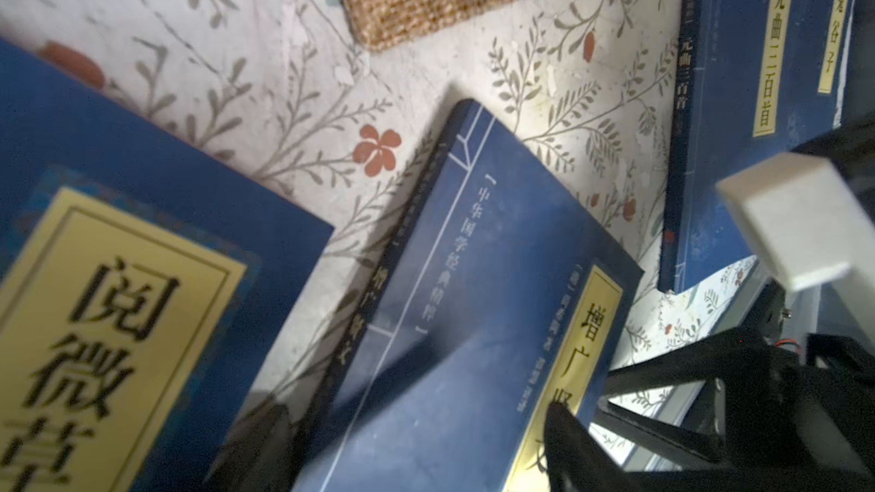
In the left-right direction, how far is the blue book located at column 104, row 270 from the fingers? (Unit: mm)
That's 52 millimeters to the left.
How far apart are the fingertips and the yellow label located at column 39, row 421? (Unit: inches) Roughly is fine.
The yellow label located at column 39, row 421 is 3 inches away.
